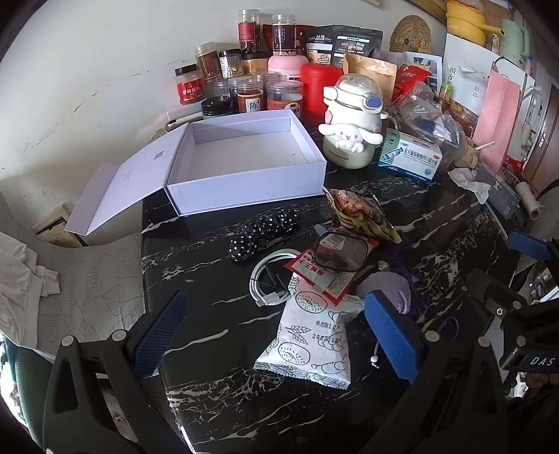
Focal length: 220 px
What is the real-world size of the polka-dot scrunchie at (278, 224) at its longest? 10.1 cm end to end.
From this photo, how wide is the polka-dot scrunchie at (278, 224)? It's about 3.1 cm across.
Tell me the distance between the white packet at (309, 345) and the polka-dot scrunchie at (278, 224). About 15.1 cm apart.
